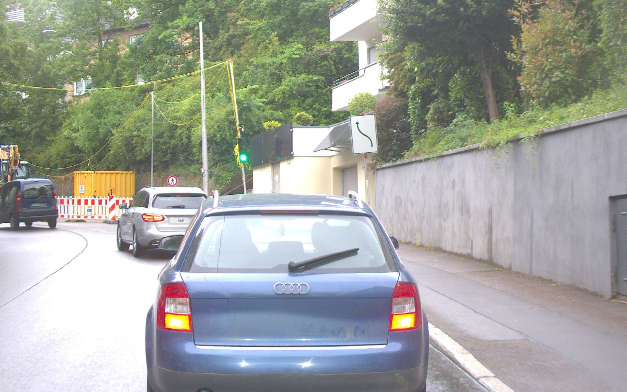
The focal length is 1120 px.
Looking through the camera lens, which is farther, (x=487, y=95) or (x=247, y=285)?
(x=487, y=95)

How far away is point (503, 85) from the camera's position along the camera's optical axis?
22626 millimetres

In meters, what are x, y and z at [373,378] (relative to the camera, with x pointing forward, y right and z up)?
(6.02, 0.33, -1.00)

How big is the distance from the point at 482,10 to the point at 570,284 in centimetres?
826

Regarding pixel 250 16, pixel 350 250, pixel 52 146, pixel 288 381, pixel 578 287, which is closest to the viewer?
pixel 288 381

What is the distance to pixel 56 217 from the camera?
134 ft

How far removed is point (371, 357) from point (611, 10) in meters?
12.1

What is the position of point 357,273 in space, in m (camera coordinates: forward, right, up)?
(6.09, 0.25, -0.44)

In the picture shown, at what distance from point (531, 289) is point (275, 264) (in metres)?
8.65

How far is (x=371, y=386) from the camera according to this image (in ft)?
19.5

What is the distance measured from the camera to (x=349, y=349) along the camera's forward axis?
6042mm

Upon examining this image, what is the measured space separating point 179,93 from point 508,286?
41762 millimetres

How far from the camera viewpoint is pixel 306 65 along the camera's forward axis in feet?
165

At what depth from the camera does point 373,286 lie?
608cm

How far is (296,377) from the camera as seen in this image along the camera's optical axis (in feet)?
19.4

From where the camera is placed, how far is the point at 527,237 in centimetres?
1632

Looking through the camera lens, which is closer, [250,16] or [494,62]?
[494,62]

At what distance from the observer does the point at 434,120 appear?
84.6ft

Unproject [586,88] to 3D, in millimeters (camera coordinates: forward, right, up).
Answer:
(17374, 4269, 1605)

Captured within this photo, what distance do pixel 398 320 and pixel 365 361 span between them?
28cm

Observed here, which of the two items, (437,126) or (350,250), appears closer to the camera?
(350,250)

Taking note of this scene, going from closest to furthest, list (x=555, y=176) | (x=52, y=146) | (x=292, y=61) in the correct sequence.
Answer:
1. (x=555, y=176)
2. (x=292, y=61)
3. (x=52, y=146)

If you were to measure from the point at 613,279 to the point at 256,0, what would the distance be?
140 ft
